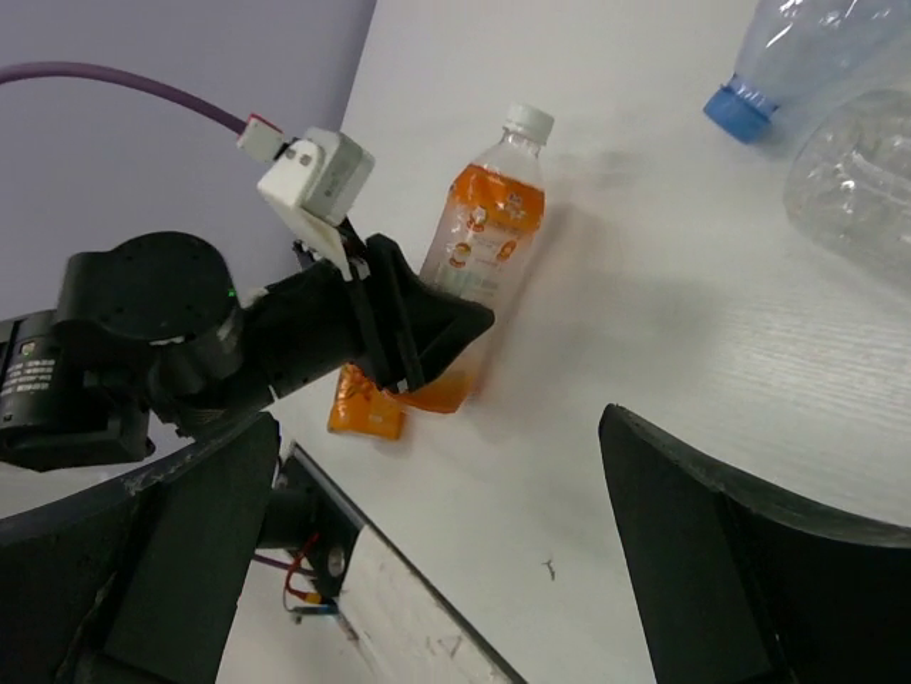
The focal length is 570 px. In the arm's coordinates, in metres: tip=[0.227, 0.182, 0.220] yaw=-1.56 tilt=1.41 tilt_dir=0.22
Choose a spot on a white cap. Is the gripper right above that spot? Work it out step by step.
White cap: at (527, 120)
Where the gripper would land: (772, 495)
Error right in the image ≈ -0.058 m
Error up in the image ≈ 0.227 m
Image right, in the arm's axes = (cos(yaw), sin(yaw)) = (cos(-1.56), sin(-1.56)) = (0.011, -1.000)
Image up, in the arm's axes = (-sin(yaw), cos(yaw)) = (1.000, 0.011)
Move = error right · image right + error up · image up = -0.058 · (0.011, -1.000) + 0.227 · (1.000, 0.011) = (0.226, 0.060) m
Goal = tip + move = (0.227, 0.182) + (0.226, 0.060) = (0.453, 0.242) m
Distance to move = √(0.226² + 0.060²) = 0.234 m
Lined up (within 0.02 m)? 0.234 ≥ 0.02, so no
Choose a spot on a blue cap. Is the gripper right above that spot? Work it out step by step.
Blue cap: at (729, 110)
Where the gripper would land: (772, 495)
Error right in the image ≈ 0.042 m, ignoring height (the point only appears left of the landing spot because of the viewpoint)
Error up in the image ≈ 0.177 m
Image right, in the arm's axes = (cos(yaw), sin(yaw)) = (cos(-1.56), sin(-1.56)) = (0.011, -1.000)
Image up, in the arm's axes = (-sin(yaw), cos(yaw)) = (1.000, 0.011)
Move = error right · image right + error up · image up = 0.042 · (0.011, -1.000) + 0.177 · (1.000, 0.011) = (0.177, -0.040) m
Goal = tip + move = (0.227, 0.182) + (0.177, -0.040) = (0.404, 0.142) m
Distance to move = √(0.177² + (-0.040)²) = 0.181 m
Lined up (within 0.02 m)? 0.181 ≥ 0.02, so no
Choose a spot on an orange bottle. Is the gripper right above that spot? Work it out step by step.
Orange bottle: at (478, 252)
Where the gripper would land: (772, 495)
Error right in the image ≈ -0.116 m
Error up in the image ≈ 0.164 m
Image right, in the arm's axes = (cos(yaw), sin(yaw)) = (cos(-1.56), sin(-1.56)) = (0.011, -1.000)
Image up, in the arm's axes = (-sin(yaw), cos(yaw)) = (1.000, 0.011)
Move = error right · image right + error up · image up = -0.116 · (0.011, -1.000) + 0.164 · (1.000, 0.011) = (0.163, 0.118) m
Goal = tip + move = (0.227, 0.182) + (0.163, 0.118) = (0.390, 0.300) m
Distance to move = √(0.163² + 0.118²) = 0.201 m
Lined up (within 0.02 m)? 0.201 ≥ 0.02, so no
